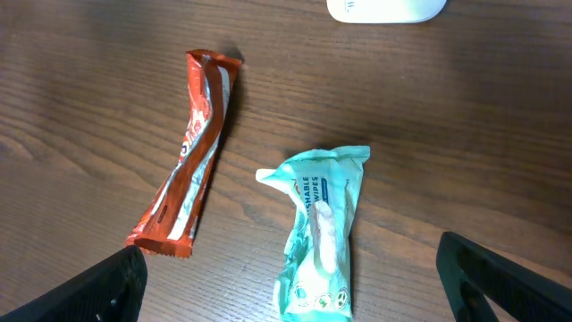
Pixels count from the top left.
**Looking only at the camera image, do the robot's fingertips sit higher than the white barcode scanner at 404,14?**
no

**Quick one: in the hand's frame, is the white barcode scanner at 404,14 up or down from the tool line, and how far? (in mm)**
81 mm up

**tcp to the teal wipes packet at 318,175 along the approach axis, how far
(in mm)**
approximately 98 mm

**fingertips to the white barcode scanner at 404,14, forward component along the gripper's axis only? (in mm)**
approximately 184 mm

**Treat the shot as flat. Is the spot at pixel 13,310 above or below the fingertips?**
below

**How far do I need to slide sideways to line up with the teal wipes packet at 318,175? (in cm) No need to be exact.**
2 cm right

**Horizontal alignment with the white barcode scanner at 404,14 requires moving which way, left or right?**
right

